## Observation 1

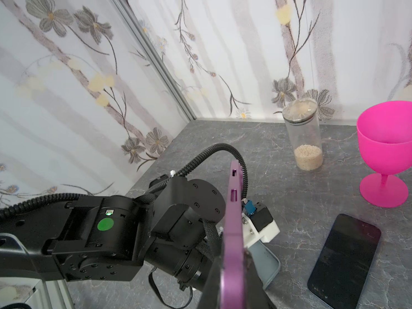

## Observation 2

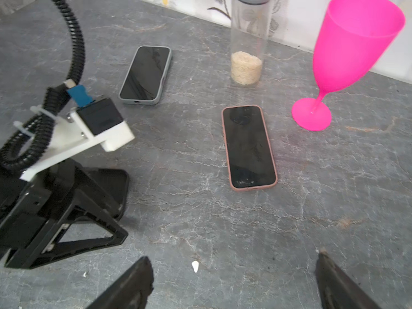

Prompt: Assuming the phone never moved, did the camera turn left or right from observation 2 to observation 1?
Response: left

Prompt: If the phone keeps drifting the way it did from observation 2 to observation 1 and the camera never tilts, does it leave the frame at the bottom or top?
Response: bottom

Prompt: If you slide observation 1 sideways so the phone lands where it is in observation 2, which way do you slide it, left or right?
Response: left

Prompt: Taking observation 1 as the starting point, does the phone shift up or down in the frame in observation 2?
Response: up

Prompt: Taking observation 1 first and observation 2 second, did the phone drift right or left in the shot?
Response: left

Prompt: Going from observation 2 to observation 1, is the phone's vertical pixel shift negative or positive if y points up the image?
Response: negative

